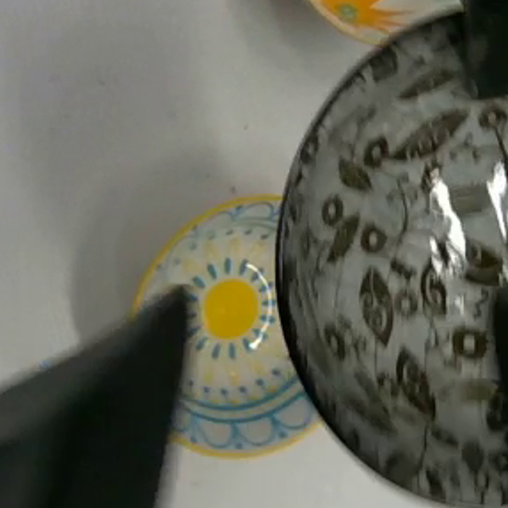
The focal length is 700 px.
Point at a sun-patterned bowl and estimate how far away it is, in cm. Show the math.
Location: (217, 343)
Endpoints: (199, 215), (242, 455)
Apparent size = sqrt((242 - 199)^2 + (455 - 215)^2) = 244 px
Physical size ≈ 11.4 cm
Distance from the camera = focal length * physical size / apparent size = 700 * 11.4 / 244 = 32.7 cm
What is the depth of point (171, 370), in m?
0.124
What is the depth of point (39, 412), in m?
0.081
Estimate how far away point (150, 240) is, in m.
0.347
